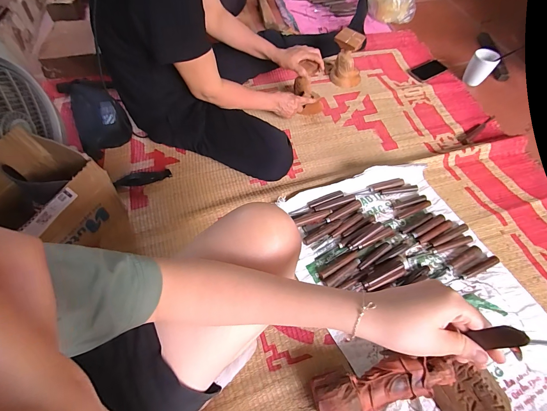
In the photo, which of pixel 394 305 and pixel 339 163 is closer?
pixel 394 305

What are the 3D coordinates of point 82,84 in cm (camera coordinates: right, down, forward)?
(-62.6, -39.8, 93.4)

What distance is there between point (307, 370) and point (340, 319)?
39.9 centimetres

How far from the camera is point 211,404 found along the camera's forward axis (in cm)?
55.6

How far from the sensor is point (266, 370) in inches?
23.07

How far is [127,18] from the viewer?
23.59 inches

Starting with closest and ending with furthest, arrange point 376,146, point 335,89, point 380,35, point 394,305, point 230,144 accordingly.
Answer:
point 394,305, point 230,144, point 376,146, point 335,89, point 380,35

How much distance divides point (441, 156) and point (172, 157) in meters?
0.825

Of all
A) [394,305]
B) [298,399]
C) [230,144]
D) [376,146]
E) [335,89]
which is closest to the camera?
[394,305]

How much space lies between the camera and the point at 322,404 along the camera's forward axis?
1.613ft

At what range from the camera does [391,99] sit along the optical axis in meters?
1.041

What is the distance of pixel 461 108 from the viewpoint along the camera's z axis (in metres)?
1.018

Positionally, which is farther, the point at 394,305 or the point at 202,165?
the point at 202,165

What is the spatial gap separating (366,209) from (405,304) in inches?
21.74

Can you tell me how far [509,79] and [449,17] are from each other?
50.4 cm

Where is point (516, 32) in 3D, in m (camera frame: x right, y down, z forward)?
(1.044, -0.744, 1.222)

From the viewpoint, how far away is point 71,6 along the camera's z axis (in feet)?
3.808

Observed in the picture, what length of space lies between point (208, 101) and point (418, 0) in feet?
4.534

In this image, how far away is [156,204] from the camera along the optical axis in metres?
0.790

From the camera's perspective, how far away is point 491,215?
0.780 m

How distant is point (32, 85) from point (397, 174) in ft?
3.229

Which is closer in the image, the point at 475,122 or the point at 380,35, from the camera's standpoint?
the point at 475,122

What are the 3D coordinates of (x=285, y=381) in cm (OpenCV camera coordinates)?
(2.4, 35.4, 57.2)
